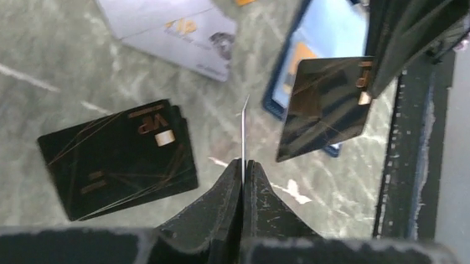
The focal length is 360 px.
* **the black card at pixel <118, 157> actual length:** 8.9 cm
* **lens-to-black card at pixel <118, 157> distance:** 23.4 cm
